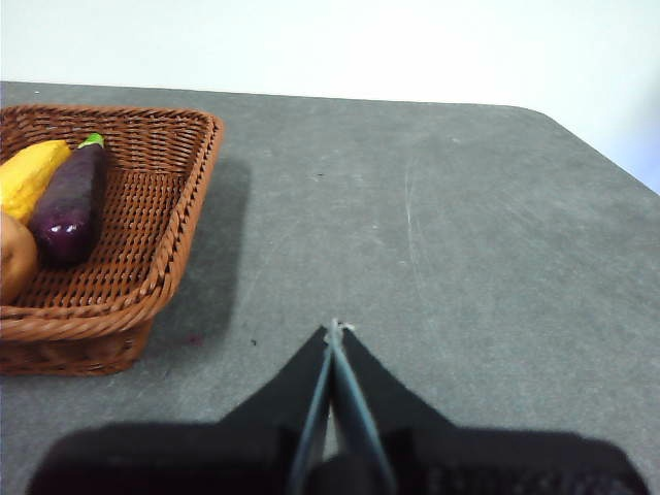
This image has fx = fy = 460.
The camera sees point (60, 69) at a depth of 66.2 centimetres.
From the lens, point (634, 127) is about 76.8 centimetres away.
Straight-line distance, point (60, 69) to point (404, 399): 75.7 centimetres.
Between point (260, 364) and point (431, 33), the nearer to the camera turns out to be point (260, 364).
Between point (404, 399) and point (579, 66), the one that comes first in depth is point (404, 399).
Point (127, 392) lies at roughly 24.8 centimetres from the camera.
